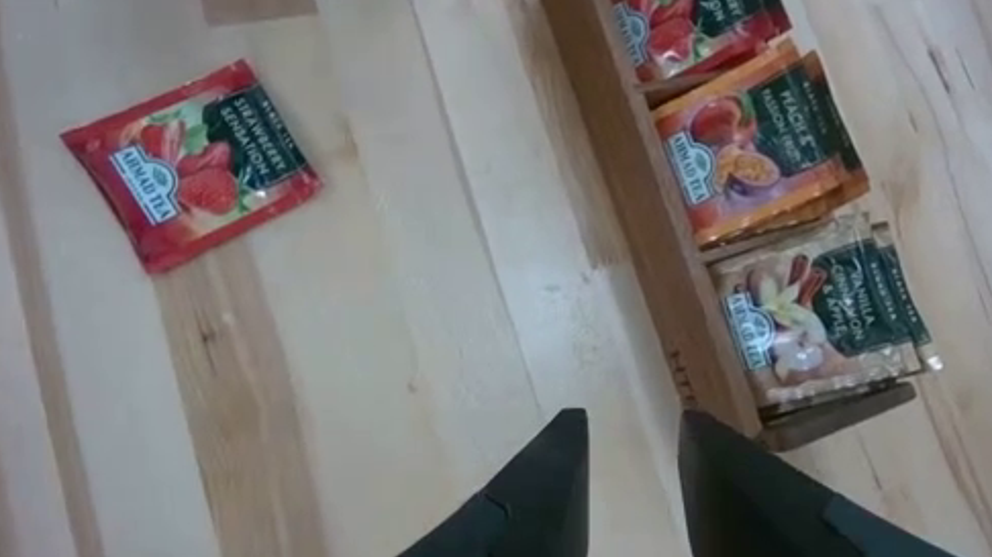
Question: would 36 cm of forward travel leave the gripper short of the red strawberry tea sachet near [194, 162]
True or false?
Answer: False

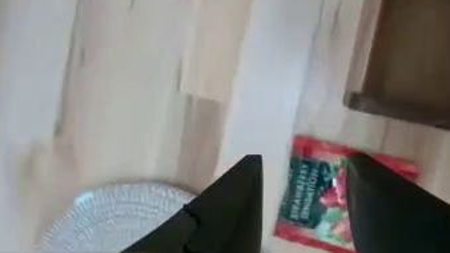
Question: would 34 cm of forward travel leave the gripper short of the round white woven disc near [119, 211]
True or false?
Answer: False

